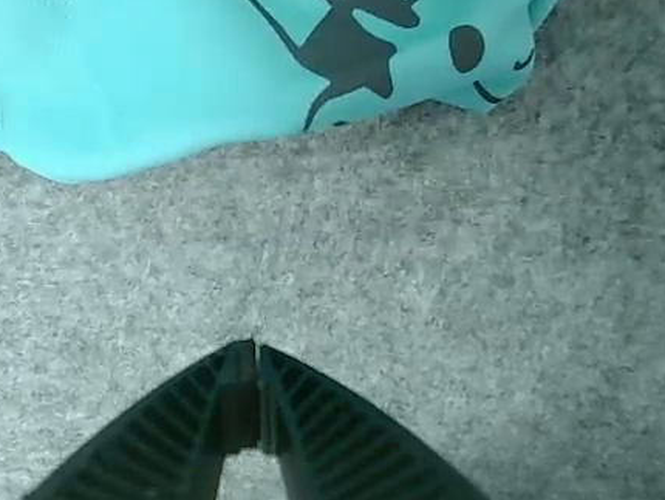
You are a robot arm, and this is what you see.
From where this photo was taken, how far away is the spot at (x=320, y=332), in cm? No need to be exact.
The range from the camera to the spot at (x=320, y=332) is 22 cm.
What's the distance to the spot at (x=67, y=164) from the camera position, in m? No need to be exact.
The range from the camera to the spot at (x=67, y=164) is 0.18 m.
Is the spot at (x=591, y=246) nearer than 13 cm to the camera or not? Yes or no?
no
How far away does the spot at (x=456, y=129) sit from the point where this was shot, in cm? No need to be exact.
The z-distance from the camera to the spot at (x=456, y=129) is 20 cm.
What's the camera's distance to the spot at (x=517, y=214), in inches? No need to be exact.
Relative to the camera, the spot at (x=517, y=214) sits at a depth of 8 in.
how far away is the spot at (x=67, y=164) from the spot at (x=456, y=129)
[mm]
The actual distance between the spot at (x=456, y=129) and the spot at (x=67, y=164) is close to 106 mm.
